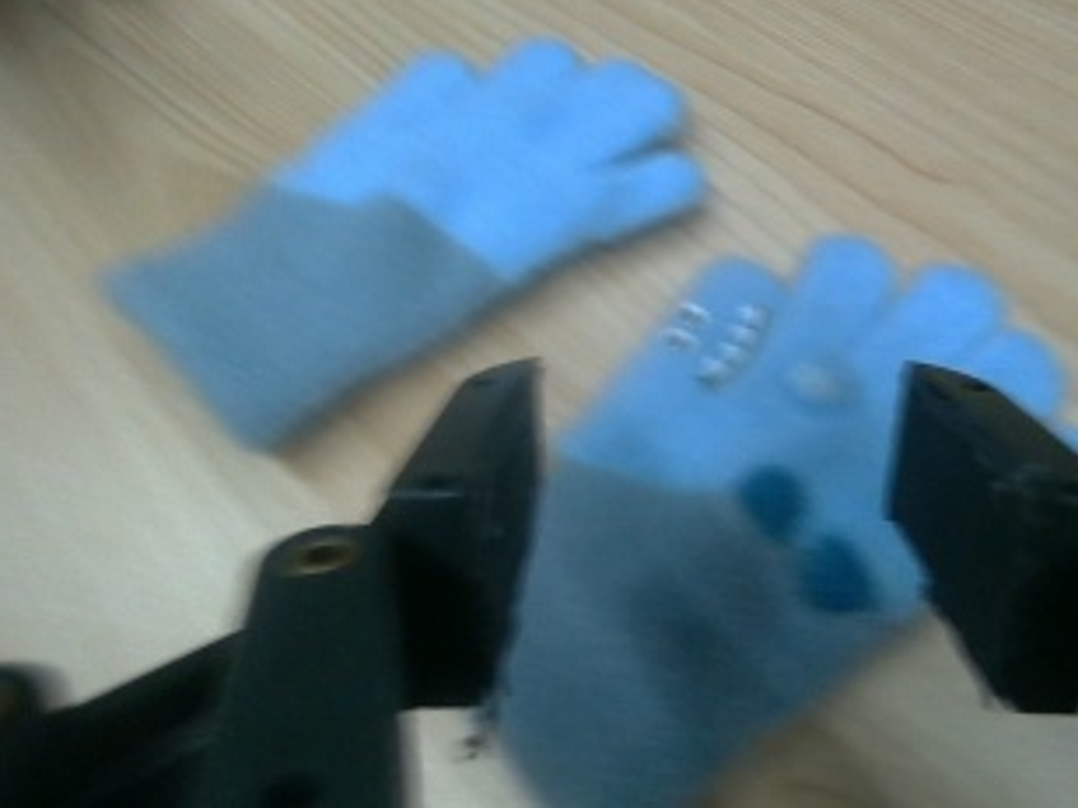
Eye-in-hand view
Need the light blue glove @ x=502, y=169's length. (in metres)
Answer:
Around 0.128 m long.
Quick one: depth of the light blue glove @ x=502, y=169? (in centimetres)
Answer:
Looks like 17.6 cm.
